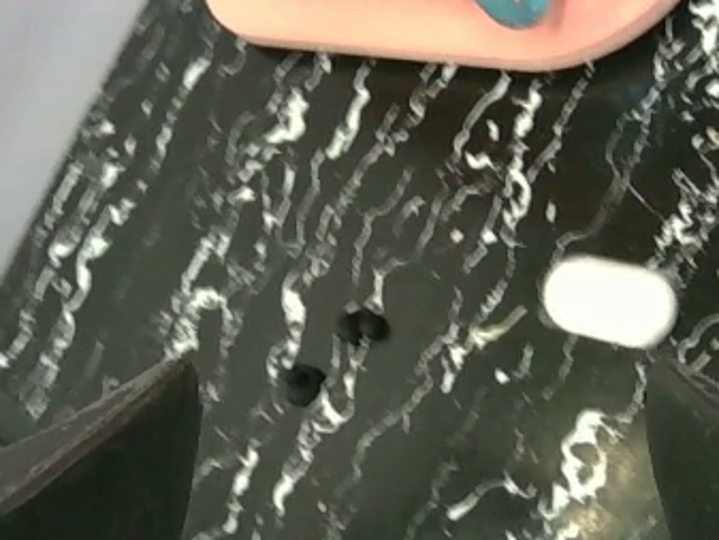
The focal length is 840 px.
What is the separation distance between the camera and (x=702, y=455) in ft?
0.373

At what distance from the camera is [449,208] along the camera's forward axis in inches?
19.66

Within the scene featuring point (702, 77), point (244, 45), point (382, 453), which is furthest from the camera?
point (244, 45)

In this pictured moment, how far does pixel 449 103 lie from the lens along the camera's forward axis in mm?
523

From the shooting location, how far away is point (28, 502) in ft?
0.295

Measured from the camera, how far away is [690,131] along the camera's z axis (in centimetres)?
42.6

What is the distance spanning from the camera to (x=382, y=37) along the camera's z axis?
53.4 cm

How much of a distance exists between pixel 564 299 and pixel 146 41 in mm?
470

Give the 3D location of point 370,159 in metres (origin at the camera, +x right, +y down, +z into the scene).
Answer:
(0.008, -0.072, 0.546)

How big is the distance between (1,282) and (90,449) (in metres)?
0.693

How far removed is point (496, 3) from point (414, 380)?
21.0 cm

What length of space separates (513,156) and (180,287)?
0.866 feet

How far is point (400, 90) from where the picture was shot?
549 mm

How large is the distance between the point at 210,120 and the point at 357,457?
298mm

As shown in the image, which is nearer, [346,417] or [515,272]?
[515,272]

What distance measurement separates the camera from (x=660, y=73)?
446mm

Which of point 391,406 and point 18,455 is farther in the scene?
point 391,406

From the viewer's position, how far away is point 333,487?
1.599 ft

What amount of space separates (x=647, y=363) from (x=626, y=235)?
0.070m

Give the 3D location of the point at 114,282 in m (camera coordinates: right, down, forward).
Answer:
(-0.186, 0.010, 0.655)

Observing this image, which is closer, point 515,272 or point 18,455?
point 18,455

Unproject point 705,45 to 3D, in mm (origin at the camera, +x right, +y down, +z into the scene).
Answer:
(186, -121, 436)

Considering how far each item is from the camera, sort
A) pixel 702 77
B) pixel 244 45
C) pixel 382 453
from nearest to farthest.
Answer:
pixel 702 77, pixel 382 453, pixel 244 45
